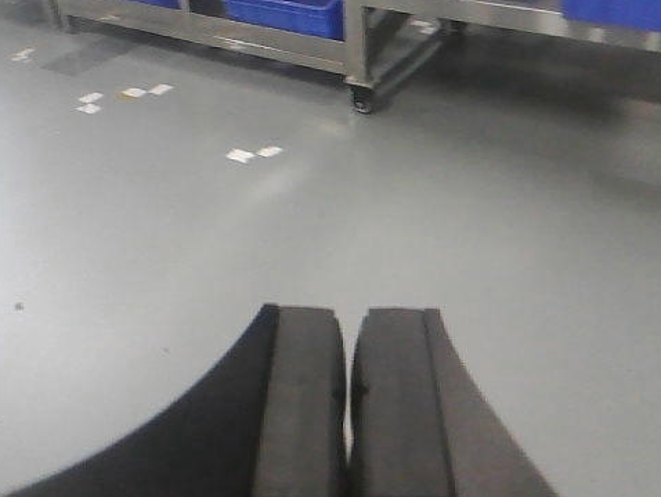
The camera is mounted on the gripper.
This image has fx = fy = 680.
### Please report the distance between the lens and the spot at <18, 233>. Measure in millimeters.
Looks like 1605 mm.

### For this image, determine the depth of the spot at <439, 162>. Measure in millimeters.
The camera is 1774 mm from the spot at <439, 162>.

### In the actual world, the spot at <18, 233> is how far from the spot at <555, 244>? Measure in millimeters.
~1221 mm

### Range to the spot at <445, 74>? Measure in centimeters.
Depth: 217.4 cm.

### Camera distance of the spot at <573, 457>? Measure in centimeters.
The camera is 110.3 cm from the spot at <573, 457>.

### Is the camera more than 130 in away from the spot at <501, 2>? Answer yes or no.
no

